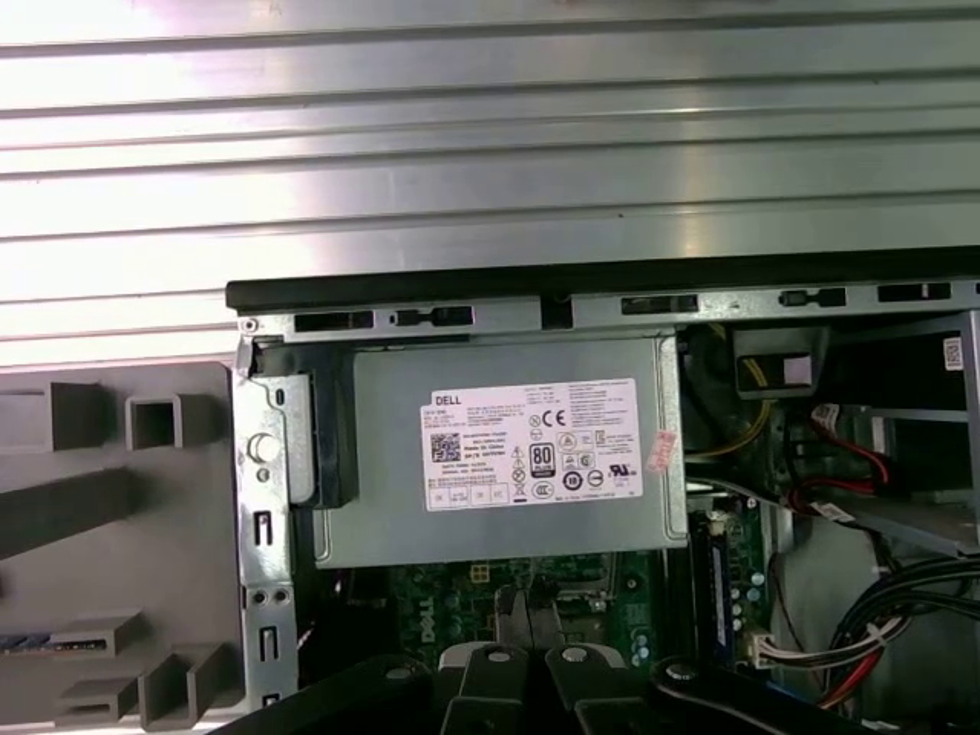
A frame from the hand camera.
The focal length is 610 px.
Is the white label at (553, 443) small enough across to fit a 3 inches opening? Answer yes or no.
Yes
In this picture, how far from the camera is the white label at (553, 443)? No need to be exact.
22 centimeters, roughly.
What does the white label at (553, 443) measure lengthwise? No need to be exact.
8 centimeters, roughly.
